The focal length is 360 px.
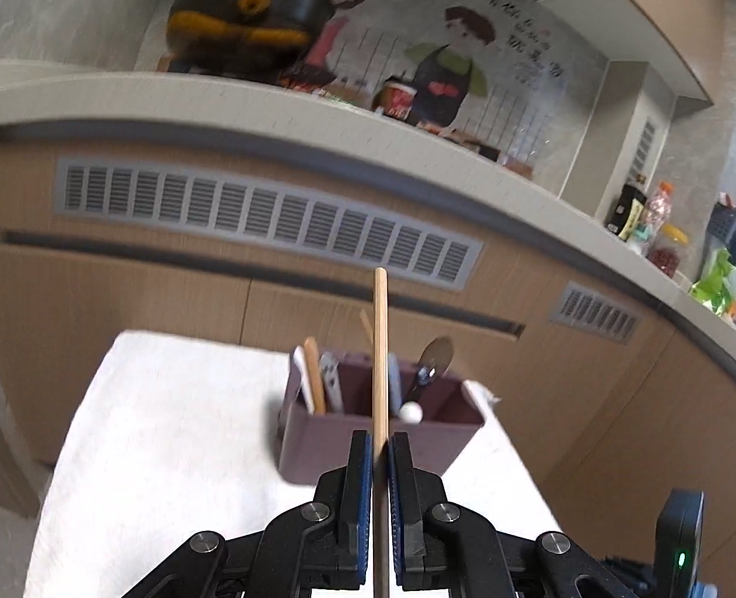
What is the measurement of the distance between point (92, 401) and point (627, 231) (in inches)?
48.30

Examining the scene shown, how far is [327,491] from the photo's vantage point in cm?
8.4

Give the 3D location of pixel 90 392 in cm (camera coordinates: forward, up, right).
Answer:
(29.2, -8.9, -30.2)

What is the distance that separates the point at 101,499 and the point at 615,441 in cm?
99.1

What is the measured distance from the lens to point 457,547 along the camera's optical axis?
2.40 inches

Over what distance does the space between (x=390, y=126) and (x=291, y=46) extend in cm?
31.0

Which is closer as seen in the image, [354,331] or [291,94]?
[291,94]

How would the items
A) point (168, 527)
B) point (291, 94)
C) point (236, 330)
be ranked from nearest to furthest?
point (168, 527), point (291, 94), point (236, 330)

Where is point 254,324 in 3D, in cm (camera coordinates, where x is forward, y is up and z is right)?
(47.1, -3.2, -15.5)

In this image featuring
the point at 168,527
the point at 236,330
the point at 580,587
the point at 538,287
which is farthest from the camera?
the point at 538,287

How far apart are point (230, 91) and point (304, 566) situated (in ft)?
1.31

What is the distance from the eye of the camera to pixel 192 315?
445 mm

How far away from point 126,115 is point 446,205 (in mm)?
407

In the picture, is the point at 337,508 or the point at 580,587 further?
the point at 337,508

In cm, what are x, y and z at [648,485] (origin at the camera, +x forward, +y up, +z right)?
(55.0, -40.4, 65.0)

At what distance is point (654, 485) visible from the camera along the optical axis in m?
0.54

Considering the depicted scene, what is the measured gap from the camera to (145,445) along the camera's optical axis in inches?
10.85

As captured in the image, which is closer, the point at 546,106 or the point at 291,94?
the point at 291,94

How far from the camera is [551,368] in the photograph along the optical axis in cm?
63.0

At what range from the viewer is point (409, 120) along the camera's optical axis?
90.4 centimetres

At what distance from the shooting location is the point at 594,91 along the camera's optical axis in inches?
35.90

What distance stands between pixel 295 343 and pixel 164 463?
259 mm

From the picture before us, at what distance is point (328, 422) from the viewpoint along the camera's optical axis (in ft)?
0.88
